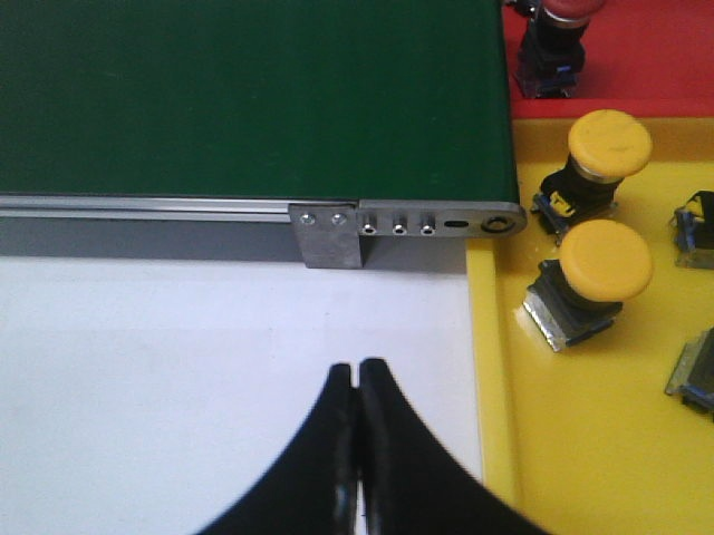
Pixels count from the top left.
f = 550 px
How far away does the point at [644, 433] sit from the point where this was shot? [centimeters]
27.6 centimeters

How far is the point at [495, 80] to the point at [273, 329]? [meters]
0.183 meters

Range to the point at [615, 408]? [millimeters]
282 millimeters

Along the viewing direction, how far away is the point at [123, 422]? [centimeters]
29.2 centimeters

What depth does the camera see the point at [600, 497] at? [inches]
10.4 inches

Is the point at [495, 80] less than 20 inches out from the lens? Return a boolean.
True

